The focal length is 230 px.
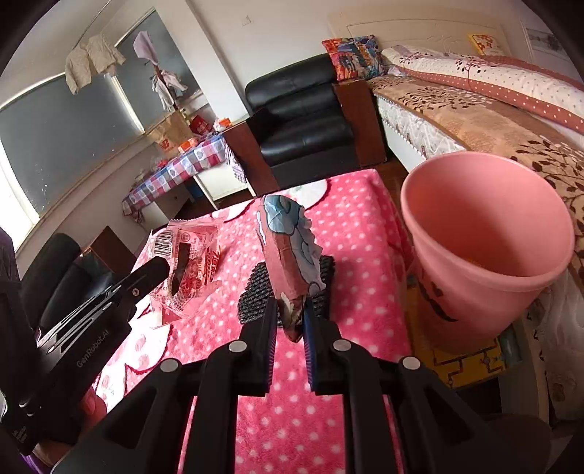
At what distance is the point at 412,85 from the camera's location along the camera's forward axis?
70.4cm

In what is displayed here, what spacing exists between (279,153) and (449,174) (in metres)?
1.149

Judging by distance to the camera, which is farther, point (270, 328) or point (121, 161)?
point (121, 161)

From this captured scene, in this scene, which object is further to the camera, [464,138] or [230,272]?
[464,138]

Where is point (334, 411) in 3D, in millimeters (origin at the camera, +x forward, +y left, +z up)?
(129, -32, -119)

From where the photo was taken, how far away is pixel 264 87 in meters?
1.425

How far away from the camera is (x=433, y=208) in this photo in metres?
0.258

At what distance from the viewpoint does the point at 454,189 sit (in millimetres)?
251

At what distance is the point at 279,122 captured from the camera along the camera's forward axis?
149.8 centimetres

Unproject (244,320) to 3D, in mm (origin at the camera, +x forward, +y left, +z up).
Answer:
(215, 46, -74)

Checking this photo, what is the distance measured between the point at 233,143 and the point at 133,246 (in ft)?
4.585

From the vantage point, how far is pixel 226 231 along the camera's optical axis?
37.6cm

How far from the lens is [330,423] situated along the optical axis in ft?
0.405

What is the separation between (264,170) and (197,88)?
3.862ft

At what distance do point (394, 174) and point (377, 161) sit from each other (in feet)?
0.549

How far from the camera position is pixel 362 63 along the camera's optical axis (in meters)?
1.108

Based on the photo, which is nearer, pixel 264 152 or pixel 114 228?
pixel 264 152
